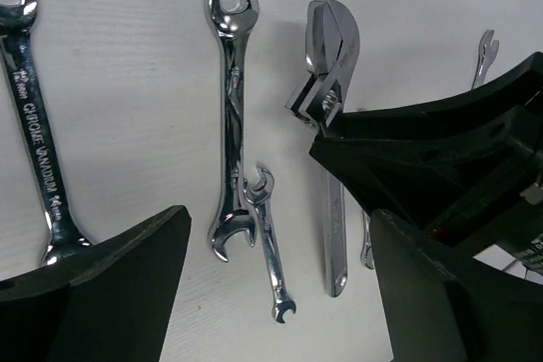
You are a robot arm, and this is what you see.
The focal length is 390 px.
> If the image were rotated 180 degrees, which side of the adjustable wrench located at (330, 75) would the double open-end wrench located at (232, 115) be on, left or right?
right
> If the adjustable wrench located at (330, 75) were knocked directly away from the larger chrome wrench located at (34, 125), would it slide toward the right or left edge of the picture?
right
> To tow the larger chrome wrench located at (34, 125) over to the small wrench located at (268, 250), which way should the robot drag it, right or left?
right
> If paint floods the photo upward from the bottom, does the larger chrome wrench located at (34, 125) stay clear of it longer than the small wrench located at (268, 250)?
yes
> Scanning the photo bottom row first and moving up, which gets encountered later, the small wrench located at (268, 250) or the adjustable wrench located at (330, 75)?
the adjustable wrench
